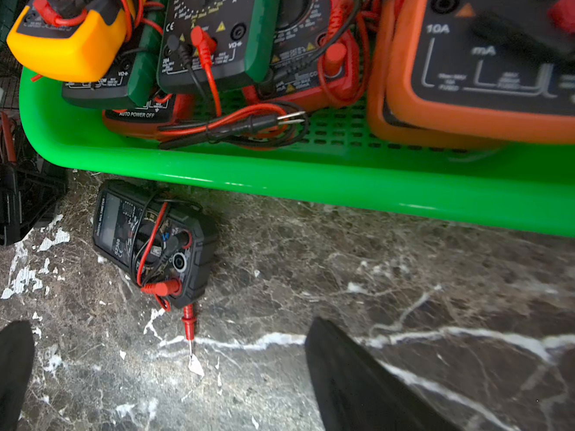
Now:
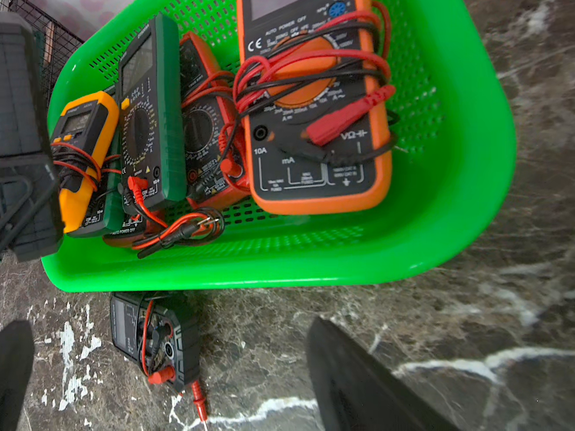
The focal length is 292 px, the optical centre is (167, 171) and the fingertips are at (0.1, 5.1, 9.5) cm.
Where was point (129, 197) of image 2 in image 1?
[180, 61]
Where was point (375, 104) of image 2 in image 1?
out of view
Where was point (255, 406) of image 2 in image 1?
[255, 336]
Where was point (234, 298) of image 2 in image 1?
[257, 224]
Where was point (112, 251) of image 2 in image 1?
[111, 137]
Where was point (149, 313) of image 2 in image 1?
[161, 216]
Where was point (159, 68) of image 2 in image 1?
out of view
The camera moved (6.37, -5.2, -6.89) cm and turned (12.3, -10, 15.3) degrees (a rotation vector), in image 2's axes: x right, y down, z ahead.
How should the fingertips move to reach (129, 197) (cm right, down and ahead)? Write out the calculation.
Same point in image 1: (180, 61)
Lens distortion: small
Without the rotation = (180, 61) rotated by (-12.3, 10, -15.3) degrees = (209, 120)
Disparity in x = 209 - 129 = 80 px
Pixels from centre = 209 - 167 = 42 px
Depth = (focal length · move right - pixels from centre · move ahead) / disparity = (292 · 6.37 - 42 · (-6.89)) / 80 = (1860.04 - (-289.38)) / 80 = 2149.42 / 80 = 26.9 cm
Right of the camera = (x - centre x) · depth / focal length = (129 - 167) · 26.9 / 292 = -3.5 cm
Down from the camera = (y - centre y) · depth / focal length = (197 - 171) · 26.9 / 292 = 2.4 cm
From the fingertips = (right, down, depth) - fingertips = (-3.5, 2.4, 26.9) - (0.1, 5.1, 9.5) = (-3.6, -2.7, 17.4) cm
Would the fingertips close on that exact spot? no
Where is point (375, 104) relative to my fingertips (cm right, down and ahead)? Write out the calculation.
Same point in image 1: out of view, so can't triangulate
Depth ≈ 15.0 cm
Right of the camera ≈ 10.7 cm
Down from the camera ≈ -3.2 cm
From the fingertips = (right, down, depth) - fingertips = (10.7, -3.2, 15.0) - (0.1, 5.1, 9.5) = (10.6, -8.3, 5.5) cm
Would the fingertips close on that exact spot? no
